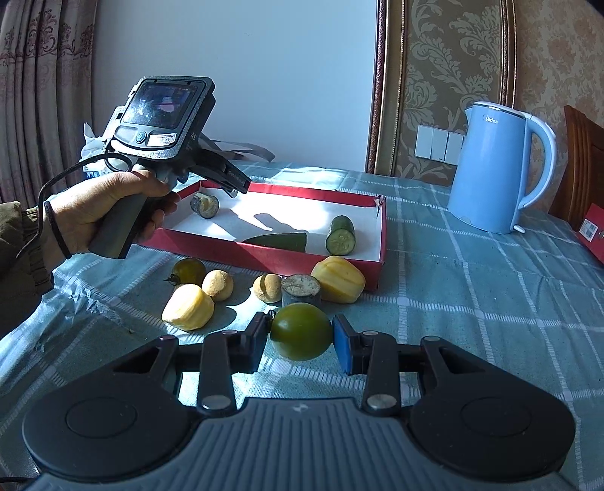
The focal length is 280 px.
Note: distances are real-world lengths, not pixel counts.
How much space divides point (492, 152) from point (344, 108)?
47.8cm

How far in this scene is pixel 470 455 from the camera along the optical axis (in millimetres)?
35

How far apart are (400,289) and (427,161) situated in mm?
562

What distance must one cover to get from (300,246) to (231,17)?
0.898 metres

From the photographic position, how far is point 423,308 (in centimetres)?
26.1

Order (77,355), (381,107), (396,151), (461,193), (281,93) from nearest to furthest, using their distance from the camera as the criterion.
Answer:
(77,355) → (461,193) → (381,107) → (396,151) → (281,93)

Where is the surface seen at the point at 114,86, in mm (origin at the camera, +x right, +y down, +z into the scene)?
(-823, -735, 895)

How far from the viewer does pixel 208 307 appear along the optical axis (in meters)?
0.227

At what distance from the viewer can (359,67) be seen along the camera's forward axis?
672mm

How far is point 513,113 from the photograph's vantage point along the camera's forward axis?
1.095ft

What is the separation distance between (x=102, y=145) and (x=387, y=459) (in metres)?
0.772

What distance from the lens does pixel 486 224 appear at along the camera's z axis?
1.412 ft

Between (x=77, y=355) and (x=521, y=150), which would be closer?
(x=77, y=355)

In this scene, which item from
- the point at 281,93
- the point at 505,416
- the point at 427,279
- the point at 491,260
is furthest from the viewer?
the point at 281,93

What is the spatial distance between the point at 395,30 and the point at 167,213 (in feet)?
2.367

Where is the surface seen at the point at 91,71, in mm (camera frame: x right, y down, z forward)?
(-1000, -868, 866)

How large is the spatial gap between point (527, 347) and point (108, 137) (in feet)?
1.502

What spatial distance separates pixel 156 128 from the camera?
20.2 cm

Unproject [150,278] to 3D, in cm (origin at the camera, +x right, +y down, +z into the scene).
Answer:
(-16.3, 3.0, 27.8)

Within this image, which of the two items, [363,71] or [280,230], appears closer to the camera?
[280,230]

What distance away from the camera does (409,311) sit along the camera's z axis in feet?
0.838

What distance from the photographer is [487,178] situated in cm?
40.8

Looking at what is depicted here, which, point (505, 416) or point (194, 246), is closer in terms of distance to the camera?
point (505, 416)
